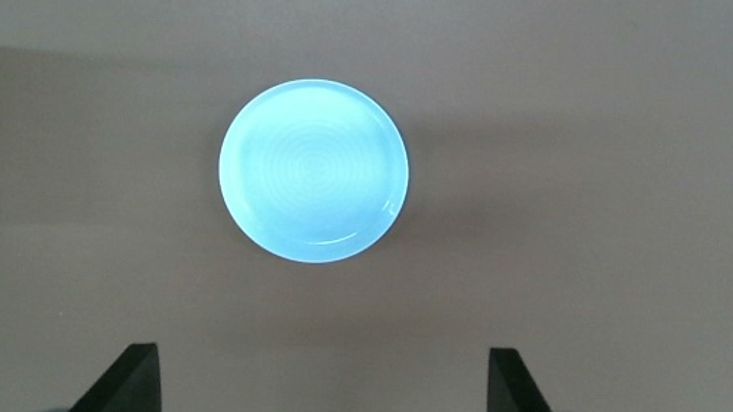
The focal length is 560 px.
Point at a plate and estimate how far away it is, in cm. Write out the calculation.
Position in the image: (314, 171)
Endpoints: (219, 171), (409, 171)
Span in pixels = 409 - 219 = 190 px
True span ≈ 18.9 cm
Distance from the camera = focal length · true span / span in pixels = 560 · 18.9 / 190 = 55.7 cm
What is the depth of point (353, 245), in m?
0.569
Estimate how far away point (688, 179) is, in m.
0.567
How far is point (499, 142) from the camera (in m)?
0.559
